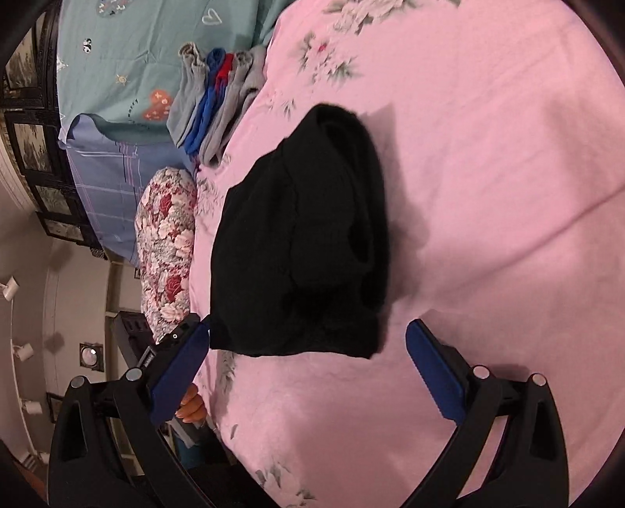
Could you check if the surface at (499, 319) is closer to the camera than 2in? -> No.
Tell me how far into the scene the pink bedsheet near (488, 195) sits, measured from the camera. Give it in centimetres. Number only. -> 9
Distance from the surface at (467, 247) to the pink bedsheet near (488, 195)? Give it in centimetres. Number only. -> 3
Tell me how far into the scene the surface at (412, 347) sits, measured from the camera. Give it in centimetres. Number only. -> 10
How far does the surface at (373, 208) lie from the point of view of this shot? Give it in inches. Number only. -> 6
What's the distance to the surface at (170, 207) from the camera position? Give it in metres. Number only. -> 0.69
